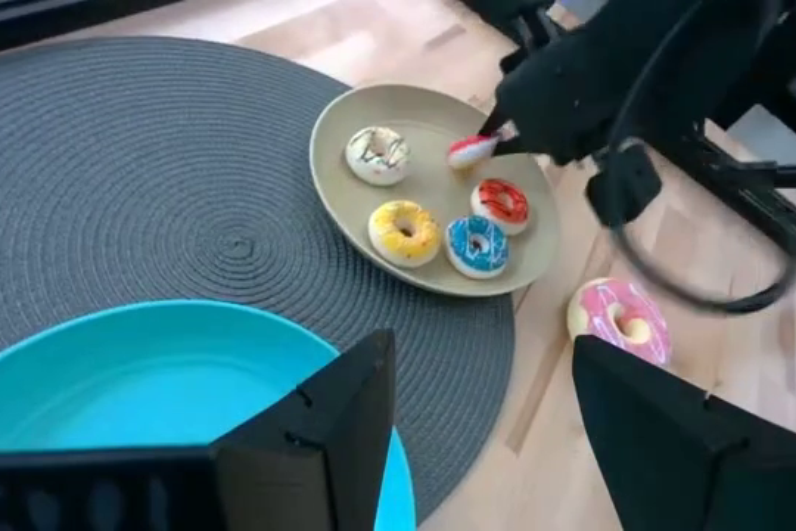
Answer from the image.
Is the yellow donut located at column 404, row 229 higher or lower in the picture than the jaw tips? Higher
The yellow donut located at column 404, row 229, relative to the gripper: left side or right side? Left
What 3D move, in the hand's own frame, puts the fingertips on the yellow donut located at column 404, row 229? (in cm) Left: 4.0 centimeters / down: 2.7 centimeters / forward: 21.3 centimeters
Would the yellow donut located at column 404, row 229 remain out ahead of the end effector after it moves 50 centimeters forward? No
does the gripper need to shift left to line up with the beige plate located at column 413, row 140 Yes
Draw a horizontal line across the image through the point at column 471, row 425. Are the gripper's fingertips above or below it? Above
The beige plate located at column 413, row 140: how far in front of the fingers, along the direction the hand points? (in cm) 30.7 centimeters
